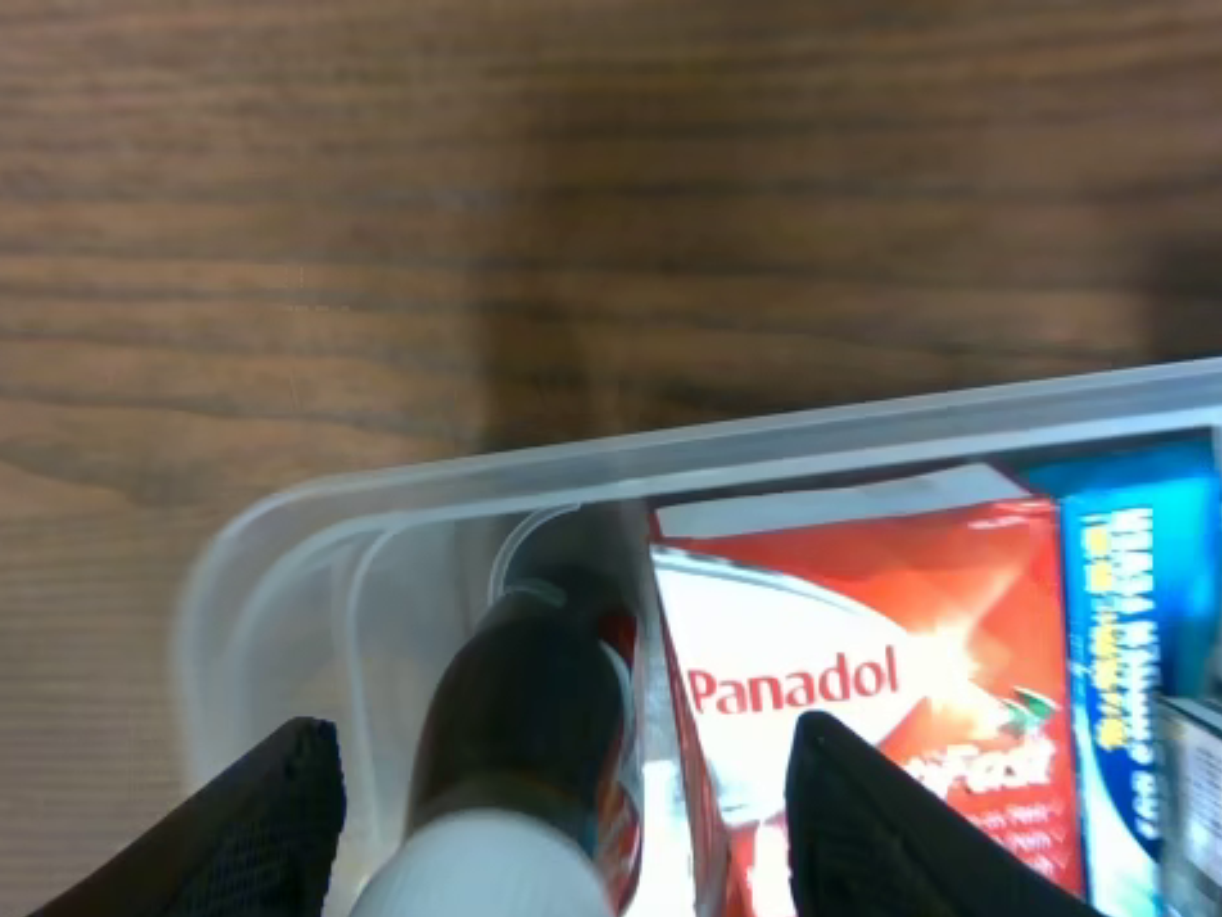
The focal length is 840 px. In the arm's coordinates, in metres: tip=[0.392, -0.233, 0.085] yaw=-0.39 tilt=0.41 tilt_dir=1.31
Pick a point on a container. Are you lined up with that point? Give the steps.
Container: pixel (345, 579)
Going straight down, the gripper lands at: (536, 759)
Gap right in the picture: about -0.050 m
Gap up in the picture: about 0.002 m
Picture right, in the arm's axes = (cos(yaw), sin(yaw)) = (cos(-0.39), sin(-0.39)) = (0.925, -0.380)
Picture up, in the arm's axes = (-sin(yaw), cos(yaw)) = (0.380, 0.925)
Move = gap right * picture right + gap up * picture up = -0.050 * (0.925, -0.380) + 0.002 * (0.380, 0.925) = (-0.045, 0.021) m
Goal = tip + move = (0.392, -0.233) + (-0.045, 0.021) = (0.347, -0.212) m
Length of the move = sqrt((-0.045)^2 + 0.021^2) = 0.050 m
Lined up (within 0.02 m)? 0.050 >= 0.02, so no
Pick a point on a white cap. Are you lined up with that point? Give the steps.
White cap: pixel (489, 869)
Going straight down, the gripper lands at: (536, 759)
Gap right in the picture: about -0.003 m
Gap up in the picture: about -0.005 m
Picture right, in the arm's axes = (cos(yaw), sin(yaw)) = (cos(-0.39), sin(-0.39)) = (0.925, -0.380)
Picture up, in the arm's axes = (-sin(yaw), cos(yaw)) = (0.380, 0.925)
Move = gap right * picture right + gap up * picture up = -0.003 * (0.925, -0.380) + (-0.005) * (0.380, 0.925) = (-0.005, -0.003) m
Goal = tip + move = (0.392, -0.233) + (-0.005, -0.003) = (0.387, -0.236) m
Length of the move = sqrt((-0.005)^2 + (-0.003)^2) = 0.006 m
Lined up (within 0.02 m)? 0.006 < 0.02, so yes
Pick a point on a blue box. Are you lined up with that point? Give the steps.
Blue box: pixel (1138, 497)
Going straight down, the gripper lands at: (536, 759)
Gap right in the picture: about 0.100 m
Gap up in the picture: about 0.027 m
Picture right, in the arm's axes = (cos(yaw), sin(yaw)) = (cos(-0.39), sin(-0.39)) = (0.925, -0.380)
Picture up, in the arm's axes = (-sin(yaw), cos(yaw)) = (0.380, 0.925)
Move = gap right * picture right + gap up * picture up = 0.100 * (0.925, -0.380) + 0.027 * (0.380, 0.925) = (0.103, -0.013) m
Goal = tip + move = (0.392, -0.233) + (0.103, -0.013) = (0.495, -0.246) m
Length of the move = sqrt(0.103^2 + (-0.013)^2) = 0.104 m
Lined up (within 0.02 m)? 0.104 >= 0.02, so no
